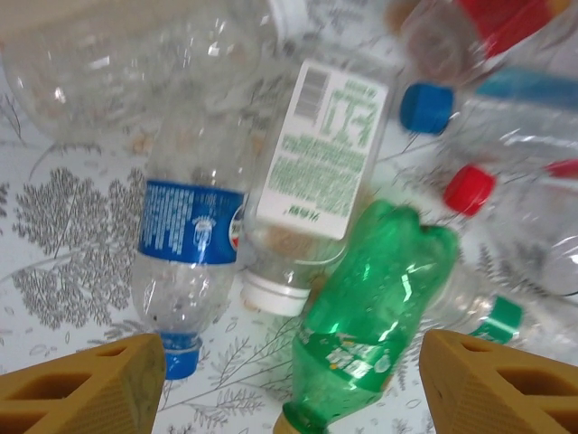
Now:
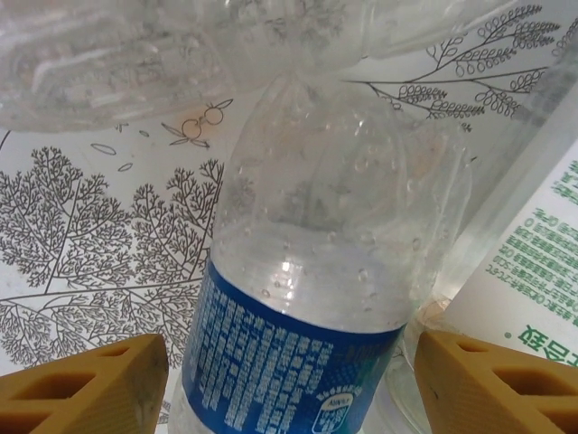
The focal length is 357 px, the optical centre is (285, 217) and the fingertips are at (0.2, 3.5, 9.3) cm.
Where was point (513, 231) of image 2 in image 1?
[273, 166]
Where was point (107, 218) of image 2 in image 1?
[93, 202]
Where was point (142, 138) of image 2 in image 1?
[111, 157]
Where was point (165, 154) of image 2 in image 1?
[125, 162]
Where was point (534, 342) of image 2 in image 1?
[295, 211]
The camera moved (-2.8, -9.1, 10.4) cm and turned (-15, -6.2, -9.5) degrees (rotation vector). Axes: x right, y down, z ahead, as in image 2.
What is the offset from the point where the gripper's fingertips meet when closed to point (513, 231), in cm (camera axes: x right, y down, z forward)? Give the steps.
In image 1: (273, 166)
Lens distortion: small
Corrected for the turn = (273, 166) rotated by (15, 6.2, 9.5) degrees = (330, 66)
Shift in x = 330 − 513 = -183 px
Pixels from centre = 330 − 285 = 45 px
Depth = (focal length × move right − pixels from centre × move ahead) ÷ shift = (357 × (-2.8) − 45 × 10.4) ÷ (-183) = (-999.6 − 468) ÷ (-183) = -1467.6 ÷ (-183) = 8.0 cm
Right of the camera = (x − centre x) × depth ÷ focal length = (513 − 285) × 8.0 ÷ 357 = 5.1 cm
Down from the camera = (y − centre y) × depth ÷ focal length = (231 − 217) × 8.0 ÷ 357 = 0.3 cm
Offset = (right, down, depth) − fingertips = (5.1, 0.3, 8.0) − (0.2, 3.5, 9.3) = (4.9, -3.2, -1.3) cm
Between the fingers? no
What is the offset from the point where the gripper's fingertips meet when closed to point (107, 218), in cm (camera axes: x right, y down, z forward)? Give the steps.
In image 1: (93, 202)
Lens distortion: small
Corrected for the turn = (93, 202) rotated by (15, 6.2, 9.5) degrees = (144, 79)
Shift in y = 79 − 218 = -139 px
Pixels from centre = 79 − 217 = -138 px
Depth = (focal length × move down − pixels from centre × move ahead) ÷ shift = (357 × (-9.1) − (-138) × 10.4) ÷ (-139) = (-3248.7 − (-1435.2)) ÷ (-139) = -1813.5 ÷ (-139) = 13.0 cm
Right of the camera = (x − centre x) × depth ÷ focal length = (107 − 285) × 13.0 ÷ 357 = -6.5 cm
Down from the camera = (y − centre y) × depth ÷ focal length = (218 − 217) × 13.0 ÷ 357 = 0.0 cm
Offset = (right, down, depth) − fingertips = (-6.5, 0.0, 13.0) − (0.2, 3.5, 9.3) = (-6.7, -3.5, 3.7) cm
Between the fingers? no
